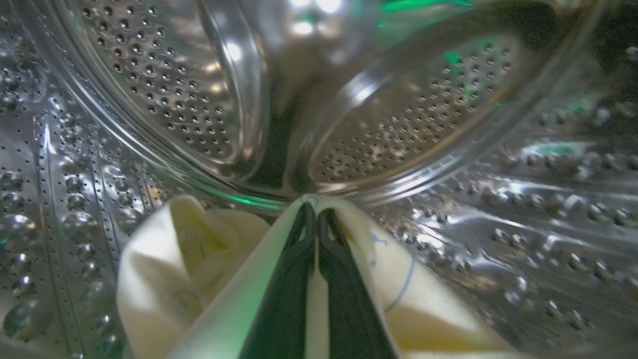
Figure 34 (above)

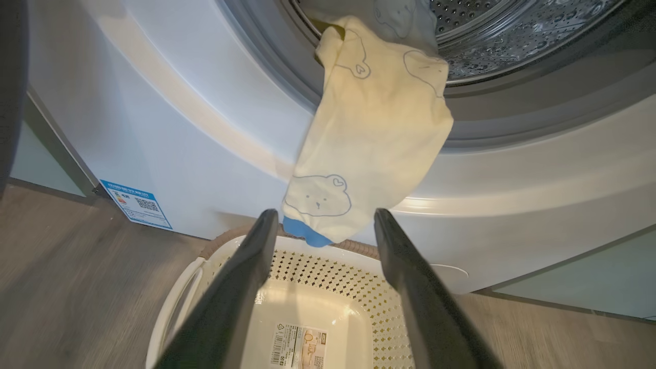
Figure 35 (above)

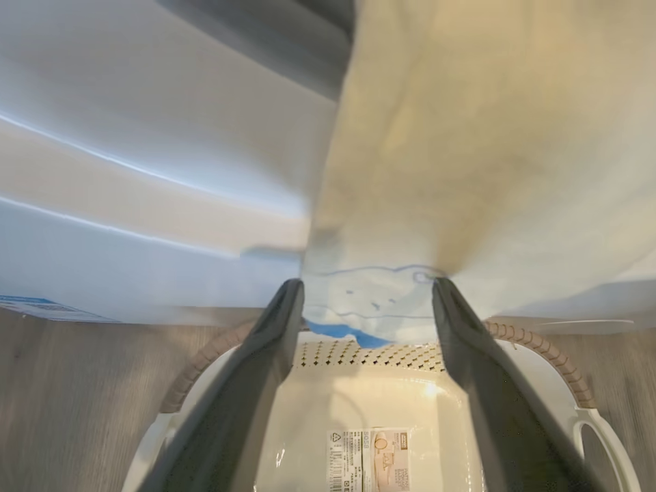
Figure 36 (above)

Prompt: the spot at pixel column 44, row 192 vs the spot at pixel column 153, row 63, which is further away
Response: spot at pixel column 44, row 192

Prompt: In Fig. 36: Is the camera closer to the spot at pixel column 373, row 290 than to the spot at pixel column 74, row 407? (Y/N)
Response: Y

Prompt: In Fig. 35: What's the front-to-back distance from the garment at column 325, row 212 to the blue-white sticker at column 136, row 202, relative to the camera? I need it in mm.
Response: 82

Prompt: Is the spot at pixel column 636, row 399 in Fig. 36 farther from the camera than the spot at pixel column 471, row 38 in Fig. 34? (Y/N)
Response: Y

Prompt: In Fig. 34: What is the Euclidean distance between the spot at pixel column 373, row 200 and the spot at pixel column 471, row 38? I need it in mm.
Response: 205

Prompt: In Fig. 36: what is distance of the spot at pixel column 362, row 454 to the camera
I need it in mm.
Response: 321

